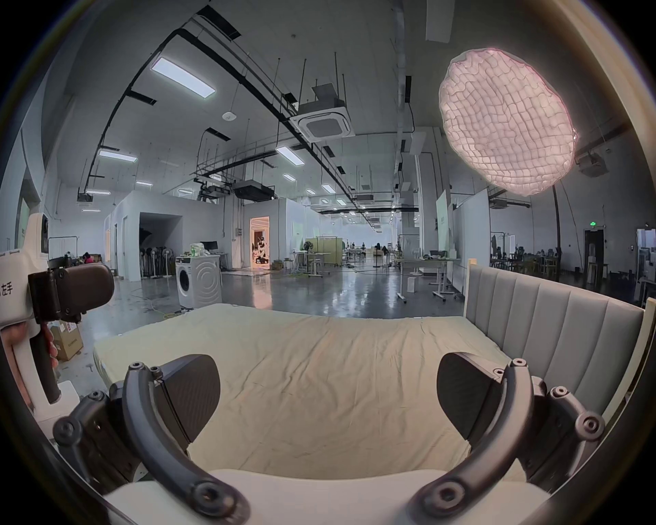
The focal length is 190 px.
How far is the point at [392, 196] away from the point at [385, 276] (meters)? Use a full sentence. The point at [392, 196] and the point at [385, 276] sit about 3.82 m from each other.
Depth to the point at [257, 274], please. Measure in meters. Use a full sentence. The point at [257, 274] appears at a camera distance of 6.47 m.
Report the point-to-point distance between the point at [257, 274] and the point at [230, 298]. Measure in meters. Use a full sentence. A straight line from the point at [257, 274] to the point at [230, 298] would be 3.07 m long.
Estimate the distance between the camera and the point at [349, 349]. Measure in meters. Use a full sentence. From where the picture was taken, the point at [349, 349] is about 0.83 m away.
